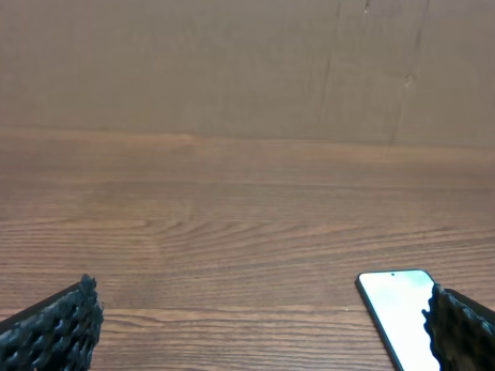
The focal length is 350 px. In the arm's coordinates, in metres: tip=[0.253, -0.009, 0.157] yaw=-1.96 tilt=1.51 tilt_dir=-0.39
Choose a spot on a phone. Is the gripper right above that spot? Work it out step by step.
Phone: at (396, 291)
Where the gripper would land: below the image
Gap right in the image ≈ 0.137 m
Gap up in the image ≈ 0.164 m
Image right, in the arm's axes = (cos(yaw), sin(yaw)) = (cos(-1.96), sin(-1.96)) = (-0.379, -0.925)
Image up, in the arm's axes = (-sin(yaw), cos(yaw)) = (0.925, -0.379)
Move = gap right × image right + gap up × image up = 0.137 × (-0.379, -0.925) + 0.164 × (0.925, -0.379) = (0.100, -0.189) m
Target = tip + move = (0.253, -0.009) + (0.100, -0.189) = (0.353, -0.198) m
Distance to move = √(0.100² + (-0.189)²) = 0.214 m
Lined up (within 0.02 m)? 0.214 ≥ 0.02, so no
